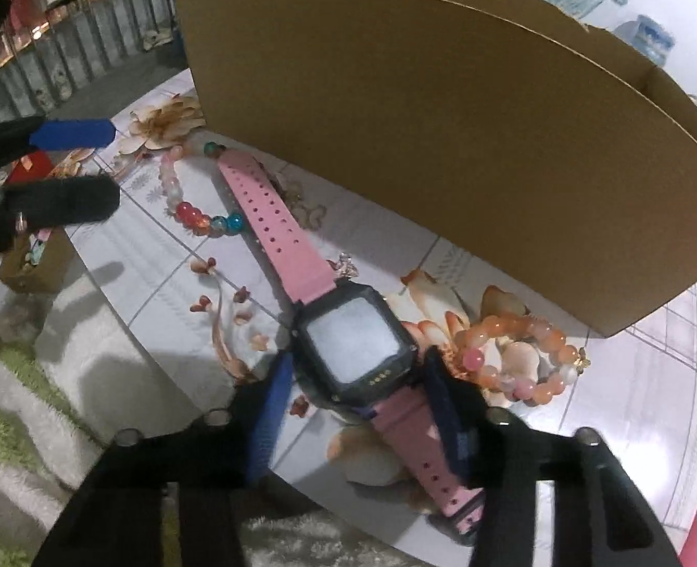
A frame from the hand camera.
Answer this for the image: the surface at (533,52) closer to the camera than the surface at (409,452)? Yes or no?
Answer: yes
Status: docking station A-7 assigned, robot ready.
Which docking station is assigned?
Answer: A-7
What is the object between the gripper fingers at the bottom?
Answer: A watch with a pink strap
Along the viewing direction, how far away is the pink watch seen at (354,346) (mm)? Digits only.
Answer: 115
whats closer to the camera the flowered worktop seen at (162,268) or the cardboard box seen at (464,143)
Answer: cardboard box
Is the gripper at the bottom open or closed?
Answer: The gripper is open.
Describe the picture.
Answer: A gripper reaches toward a pink-strapped watch on a flower-patterned surface, with beaded bracelets and a cardboard box nearby.
